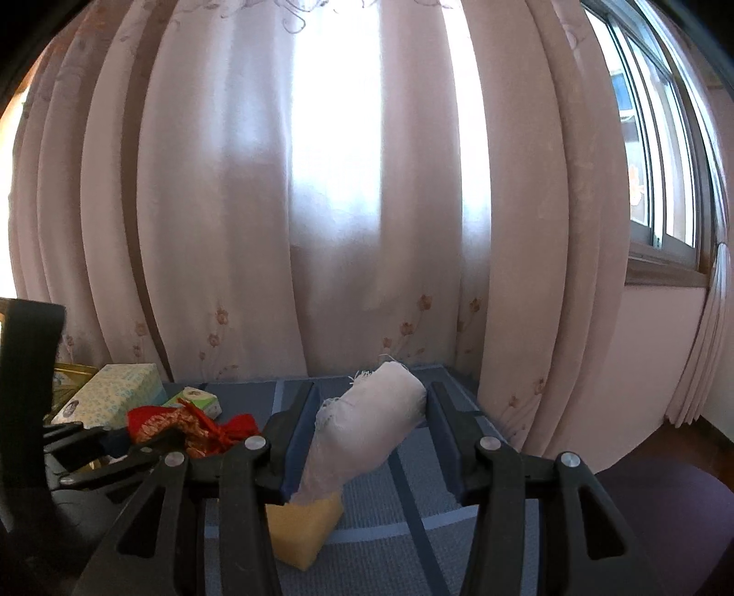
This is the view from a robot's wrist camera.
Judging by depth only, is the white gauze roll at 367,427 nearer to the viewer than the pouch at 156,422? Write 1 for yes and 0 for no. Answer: 1
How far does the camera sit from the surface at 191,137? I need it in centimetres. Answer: The depth is 20.5 cm.
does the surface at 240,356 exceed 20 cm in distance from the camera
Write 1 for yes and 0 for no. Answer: 1
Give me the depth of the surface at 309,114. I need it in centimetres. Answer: I'd say 23.6 cm.
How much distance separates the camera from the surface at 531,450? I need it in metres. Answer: It's 0.247 m away.
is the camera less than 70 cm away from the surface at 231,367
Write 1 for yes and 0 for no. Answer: 1
